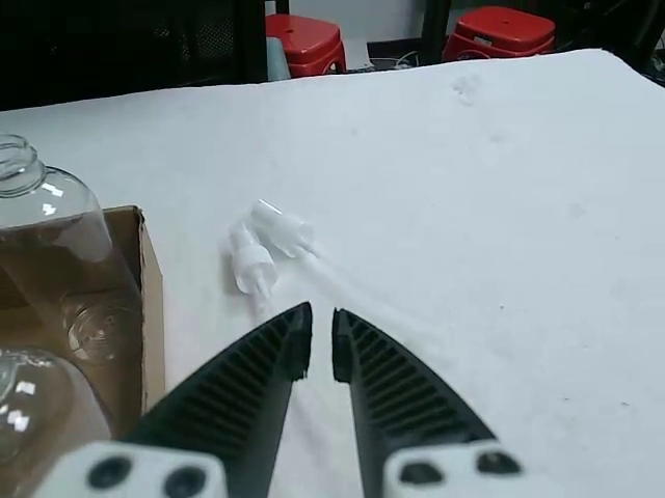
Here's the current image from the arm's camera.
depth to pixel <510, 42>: 137.3cm
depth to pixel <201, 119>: 43.2cm
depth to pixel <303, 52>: 128.2cm
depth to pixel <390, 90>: 46.6cm
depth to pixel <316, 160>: 38.7cm
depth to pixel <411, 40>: 190.9cm
